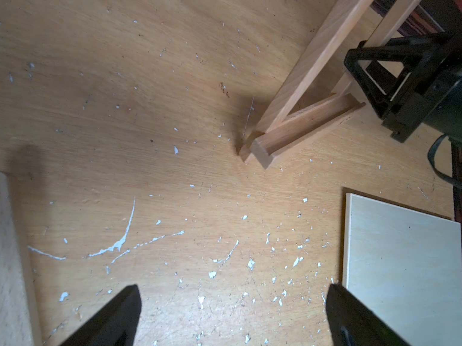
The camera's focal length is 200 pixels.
How far does the arm still need to advance before the fingertips are even with the back easel at pixel (283, 132)?
About 144 millimetres
Looking at the image, how far left or right of the fingertips is the back easel at pixel (283, 132)?
Right by 56 millimetres
